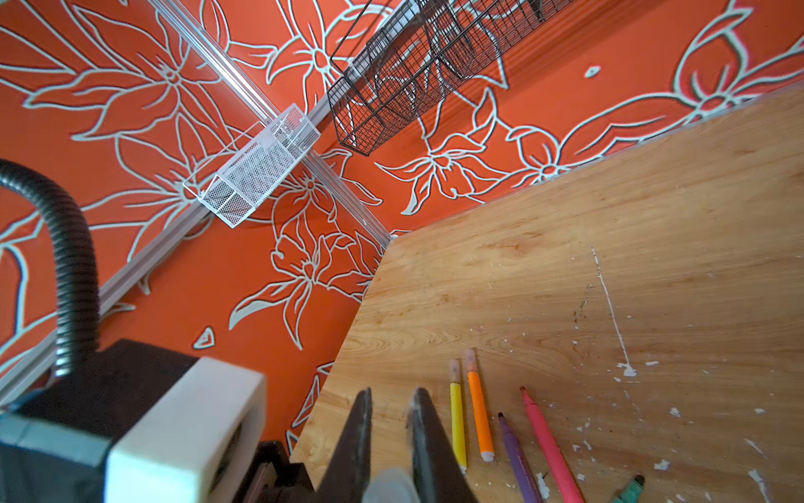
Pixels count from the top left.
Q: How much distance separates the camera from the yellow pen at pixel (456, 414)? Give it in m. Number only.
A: 0.375
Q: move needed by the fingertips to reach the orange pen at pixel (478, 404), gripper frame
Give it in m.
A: right 0.114, down 0.249, forward 0.174
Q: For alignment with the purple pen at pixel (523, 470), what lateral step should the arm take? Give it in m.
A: right 0.137
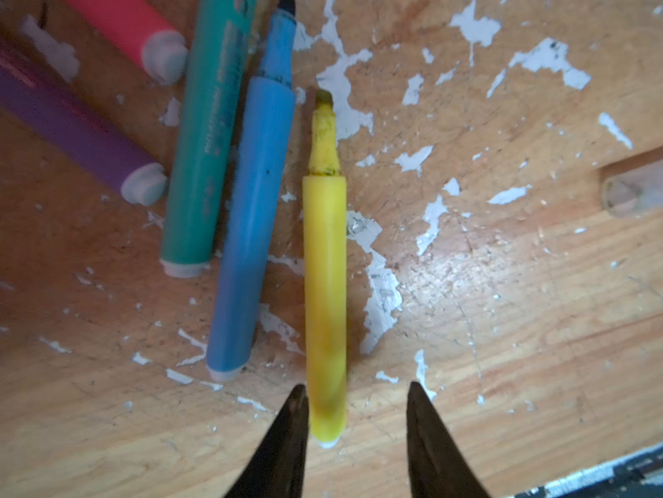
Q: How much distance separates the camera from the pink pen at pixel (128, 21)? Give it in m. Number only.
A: 0.081
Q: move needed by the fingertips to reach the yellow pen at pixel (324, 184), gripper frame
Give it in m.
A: left 0.008, up 0.062, forward 0.029
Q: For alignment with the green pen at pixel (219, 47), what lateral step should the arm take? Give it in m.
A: left 0.039
